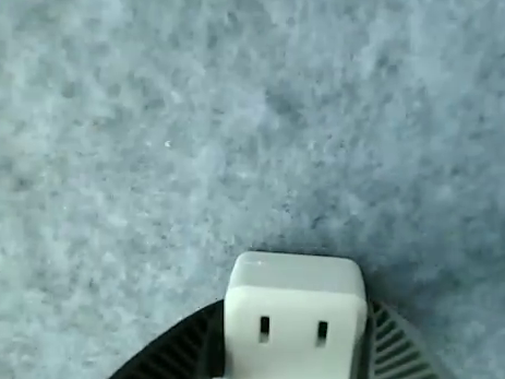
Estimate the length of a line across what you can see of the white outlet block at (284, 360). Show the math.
Physical size ~ 2.8 cm
Edge pixels: (226, 357), (351, 365)
Size in the image = sqrt((351 - 226)**2 + (365 - 357)**2) = 125 px
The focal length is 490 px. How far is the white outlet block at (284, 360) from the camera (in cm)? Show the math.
Distance = focal length * physical size / size in the image = 490 * 2.8 / 125 = 11.0 cm
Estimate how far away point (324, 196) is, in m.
0.109
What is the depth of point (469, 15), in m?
0.093
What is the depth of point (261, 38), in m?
0.095
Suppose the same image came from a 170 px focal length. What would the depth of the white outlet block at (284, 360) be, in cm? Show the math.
Distance = focal length * physical size / size in the image = 170 * 2.8 / 125 = 3.8 cm
